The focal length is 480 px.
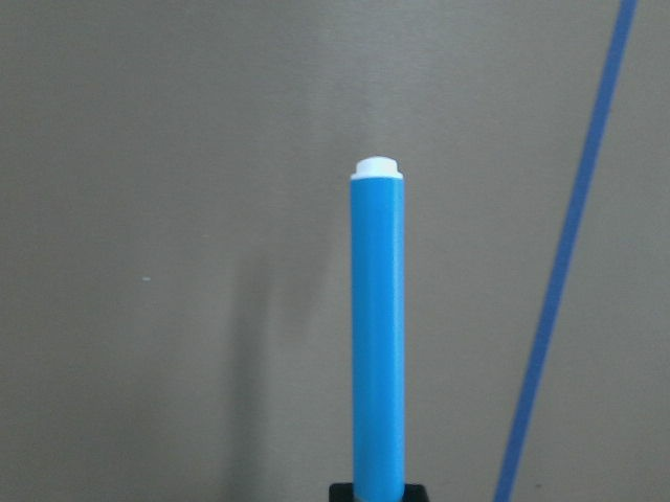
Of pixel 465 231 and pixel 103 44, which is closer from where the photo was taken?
pixel 103 44

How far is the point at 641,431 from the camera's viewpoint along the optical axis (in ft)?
0.935

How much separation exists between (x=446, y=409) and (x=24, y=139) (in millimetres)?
244

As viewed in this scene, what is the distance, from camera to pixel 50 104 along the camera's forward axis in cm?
21.6

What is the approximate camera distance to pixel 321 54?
0.782ft

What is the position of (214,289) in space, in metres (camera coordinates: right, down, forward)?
(-0.059, 0.019, 0.234)

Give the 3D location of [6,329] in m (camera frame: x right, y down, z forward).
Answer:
(-0.147, 0.036, 0.216)

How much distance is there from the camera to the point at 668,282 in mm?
284

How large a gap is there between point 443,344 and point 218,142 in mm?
155

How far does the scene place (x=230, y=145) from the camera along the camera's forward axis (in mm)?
232

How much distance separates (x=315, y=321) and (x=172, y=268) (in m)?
0.074

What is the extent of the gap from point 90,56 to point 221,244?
4.05 inches

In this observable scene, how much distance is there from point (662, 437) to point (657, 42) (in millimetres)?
232

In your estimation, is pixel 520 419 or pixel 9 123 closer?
pixel 9 123

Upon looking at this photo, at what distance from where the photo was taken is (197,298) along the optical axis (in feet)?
0.762

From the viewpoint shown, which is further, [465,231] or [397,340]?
[465,231]

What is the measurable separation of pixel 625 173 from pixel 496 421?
0.158 meters

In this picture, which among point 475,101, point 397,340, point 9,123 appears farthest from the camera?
point 475,101

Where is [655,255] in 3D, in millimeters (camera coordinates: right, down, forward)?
(187, 4, 281)

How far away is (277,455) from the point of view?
24.3cm

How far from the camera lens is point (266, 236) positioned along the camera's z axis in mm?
237

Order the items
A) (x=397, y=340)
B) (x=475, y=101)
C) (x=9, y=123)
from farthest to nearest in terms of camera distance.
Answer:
(x=475, y=101)
(x=9, y=123)
(x=397, y=340)

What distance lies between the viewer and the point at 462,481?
0.264 m
